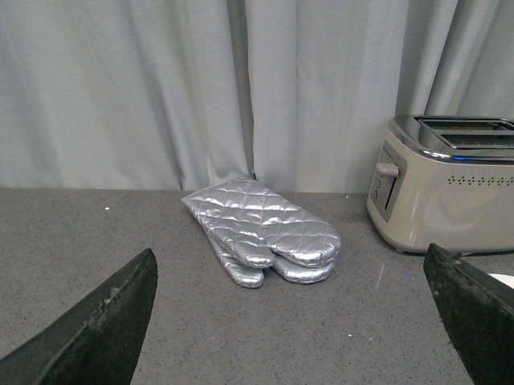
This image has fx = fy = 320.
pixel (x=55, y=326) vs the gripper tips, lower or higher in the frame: lower
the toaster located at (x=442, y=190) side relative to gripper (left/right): right
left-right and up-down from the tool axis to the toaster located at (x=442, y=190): right by 248 mm / down by 146 mm
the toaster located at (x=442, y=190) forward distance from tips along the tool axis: 308 mm
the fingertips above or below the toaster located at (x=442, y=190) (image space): below
